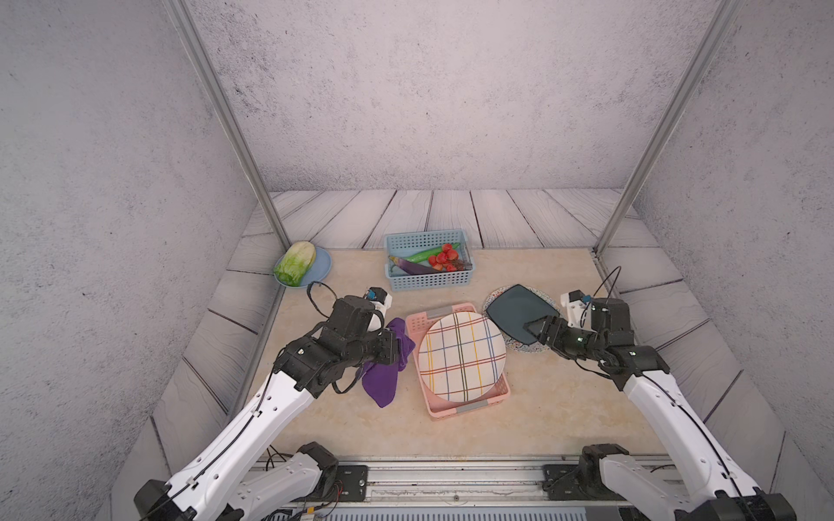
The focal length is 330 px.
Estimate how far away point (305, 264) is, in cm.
112.6
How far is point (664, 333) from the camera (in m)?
0.94
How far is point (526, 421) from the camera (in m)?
0.84
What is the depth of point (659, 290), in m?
0.96
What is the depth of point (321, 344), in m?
0.52
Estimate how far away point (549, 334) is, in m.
0.70
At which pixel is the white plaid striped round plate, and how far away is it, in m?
(462, 357), 0.905 m
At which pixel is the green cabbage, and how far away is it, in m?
(302, 254), 1.149 m
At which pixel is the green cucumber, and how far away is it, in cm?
(419, 258), 118.4 cm
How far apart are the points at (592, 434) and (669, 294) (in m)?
0.45
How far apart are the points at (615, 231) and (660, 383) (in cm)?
80.1
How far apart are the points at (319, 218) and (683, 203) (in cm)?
110.1
